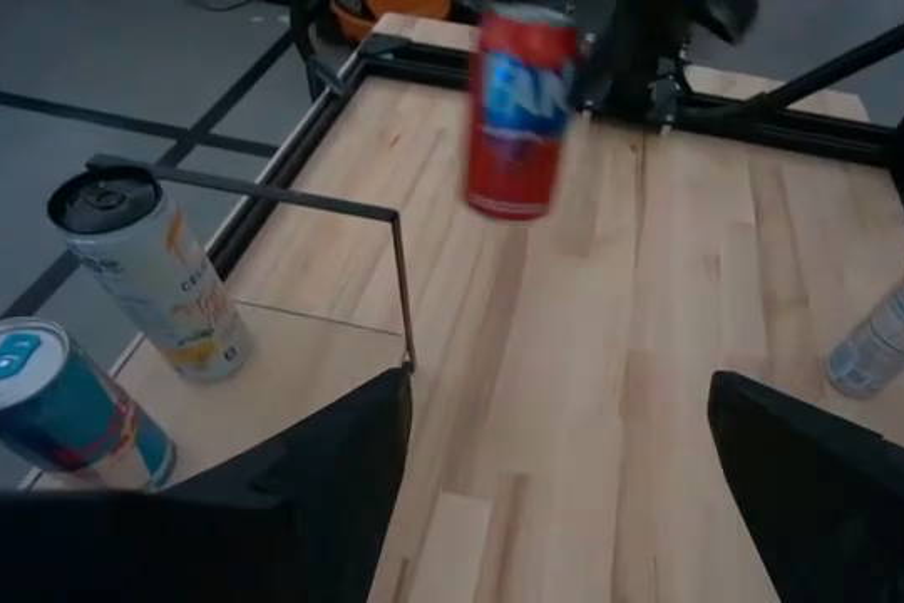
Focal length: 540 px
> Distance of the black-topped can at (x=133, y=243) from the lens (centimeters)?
around 28.8 cm
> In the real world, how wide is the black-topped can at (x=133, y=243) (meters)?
around 0.056 m
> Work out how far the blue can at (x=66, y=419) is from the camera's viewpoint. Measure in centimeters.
around 26.4 cm
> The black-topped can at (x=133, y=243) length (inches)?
around 6.2 in
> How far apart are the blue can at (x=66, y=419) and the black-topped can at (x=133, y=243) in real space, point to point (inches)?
around 3.7 in
